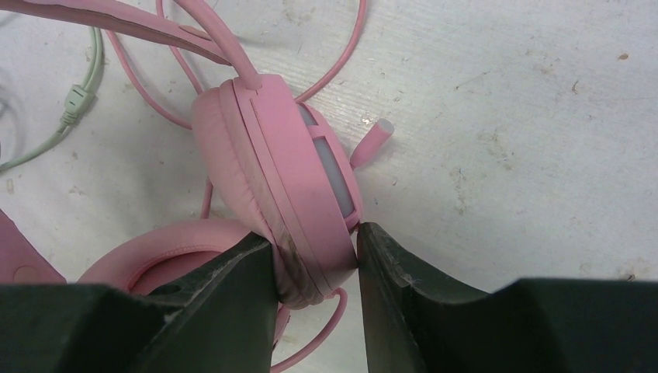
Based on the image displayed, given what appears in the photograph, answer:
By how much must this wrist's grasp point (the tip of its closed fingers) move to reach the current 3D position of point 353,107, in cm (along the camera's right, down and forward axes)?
(2.0, -6.8, 6.5)

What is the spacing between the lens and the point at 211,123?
11.8 centimetres

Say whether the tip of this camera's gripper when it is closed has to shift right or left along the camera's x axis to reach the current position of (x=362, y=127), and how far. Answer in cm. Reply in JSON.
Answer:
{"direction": "right", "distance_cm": 2.6}

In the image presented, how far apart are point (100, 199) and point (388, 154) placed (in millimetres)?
211

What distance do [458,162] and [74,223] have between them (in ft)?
0.912

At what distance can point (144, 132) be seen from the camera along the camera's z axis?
0.784ft

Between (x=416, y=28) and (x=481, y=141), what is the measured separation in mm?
80

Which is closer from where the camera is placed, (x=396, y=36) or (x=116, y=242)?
(x=396, y=36)

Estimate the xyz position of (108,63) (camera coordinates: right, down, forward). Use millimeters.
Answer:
(-159, -89, 242)

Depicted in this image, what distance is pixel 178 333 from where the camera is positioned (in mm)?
50

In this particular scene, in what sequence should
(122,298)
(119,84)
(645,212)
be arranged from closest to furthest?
(122,298) → (645,212) → (119,84)

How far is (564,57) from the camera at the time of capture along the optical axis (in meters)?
0.194

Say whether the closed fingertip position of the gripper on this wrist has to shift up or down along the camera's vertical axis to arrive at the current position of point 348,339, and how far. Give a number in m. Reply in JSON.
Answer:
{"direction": "down", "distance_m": 0.082}

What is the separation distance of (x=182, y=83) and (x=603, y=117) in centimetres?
26.5

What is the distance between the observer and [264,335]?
10.2 centimetres

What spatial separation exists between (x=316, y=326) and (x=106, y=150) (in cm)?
19.7

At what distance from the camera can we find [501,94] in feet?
0.656

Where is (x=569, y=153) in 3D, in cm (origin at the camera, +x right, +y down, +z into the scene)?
(14.2, -1.9, 19.5)

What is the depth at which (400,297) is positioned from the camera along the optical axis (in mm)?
70

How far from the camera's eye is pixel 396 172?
0.694ft

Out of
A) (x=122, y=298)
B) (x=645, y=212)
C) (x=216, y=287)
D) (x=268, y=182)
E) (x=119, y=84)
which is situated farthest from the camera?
(x=119, y=84)

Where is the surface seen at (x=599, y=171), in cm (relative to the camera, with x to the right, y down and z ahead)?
(15.8, -0.8, 19.3)

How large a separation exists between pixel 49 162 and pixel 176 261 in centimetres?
17.8

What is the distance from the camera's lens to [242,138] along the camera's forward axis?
113 mm

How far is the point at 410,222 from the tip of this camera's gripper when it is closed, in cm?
8.3

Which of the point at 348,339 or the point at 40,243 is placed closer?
the point at 348,339
